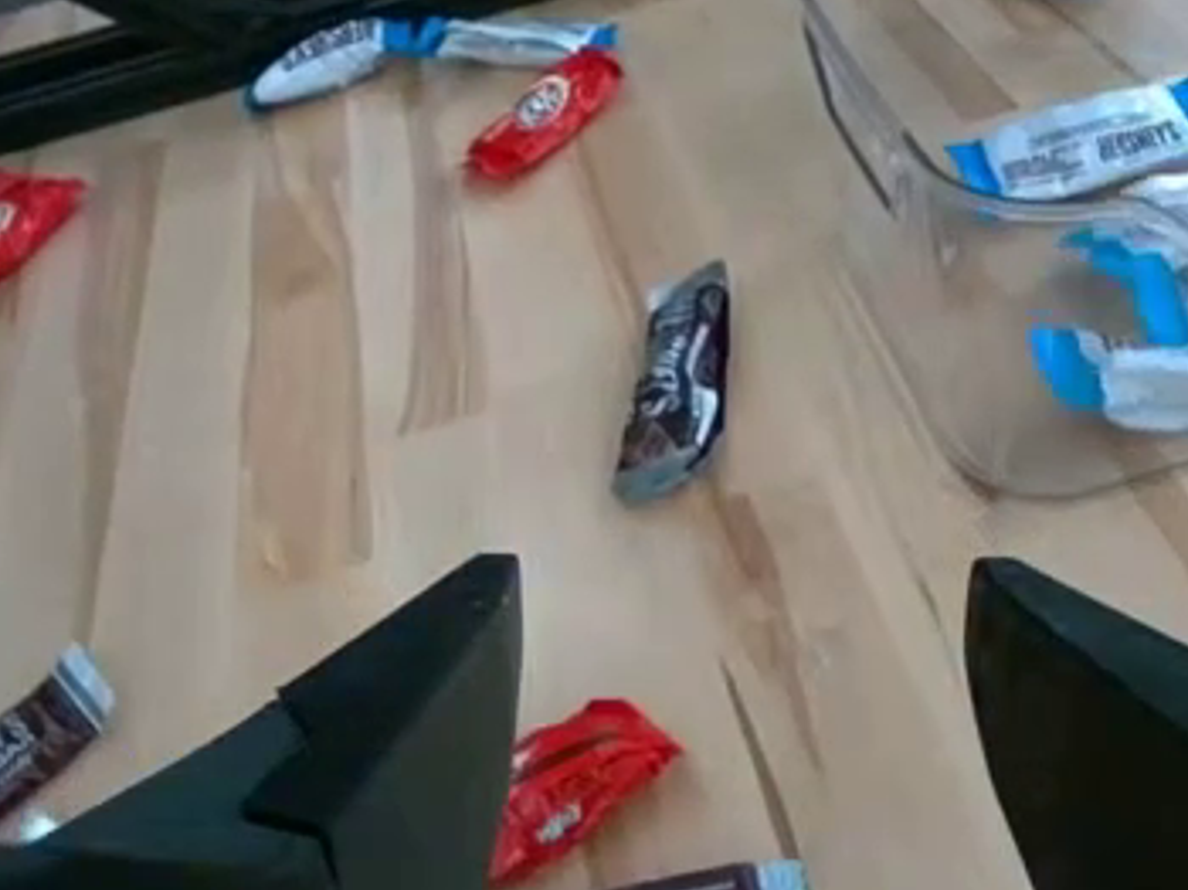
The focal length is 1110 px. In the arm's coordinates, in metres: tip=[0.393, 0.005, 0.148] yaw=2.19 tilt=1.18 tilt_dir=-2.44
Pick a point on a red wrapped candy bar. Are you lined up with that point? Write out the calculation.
Red wrapped candy bar: pixel (571, 779)
Where the gripper would land if it went straight down: below the image
Gap right in the image ~ -0.060 m
Gap up in the image ~ 0.060 m
Image right, in the arm's axes = (cos(yaw), sin(yaw)) = (cos(2.19), sin(2.19)) = (-0.580, 0.814)
Image up, in the arm's axes = (-sin(yaw), cos(yaw)) = (-0.814, -0.580)
Move = gap right * image right + gap up * image up = -0.060 * (-0.580, 0.814) + 0.060 * (-0.814, -0.580) = (-0.014, -0.084) m
Goal = tip + move = (0.393, 0.005) + (-0.014, -0.084) = (0.379, -0.079) m
Distance to move = sqrt((-0.014)**2 + (-0.084)**2) = 0.085 m
Lined up (within 0.02 m)? 0.085 >= 0.02, so no
